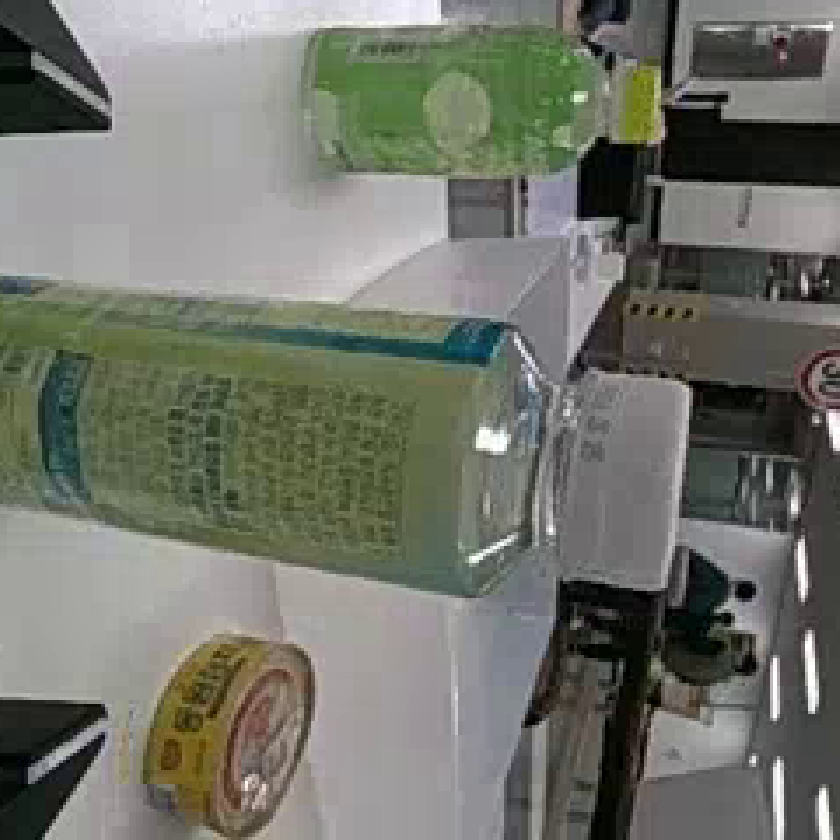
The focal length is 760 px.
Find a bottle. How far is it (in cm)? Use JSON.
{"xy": [435, 99], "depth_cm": 31.4}
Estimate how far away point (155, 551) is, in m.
0.271
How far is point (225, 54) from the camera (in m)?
0.276
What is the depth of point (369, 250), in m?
0.413
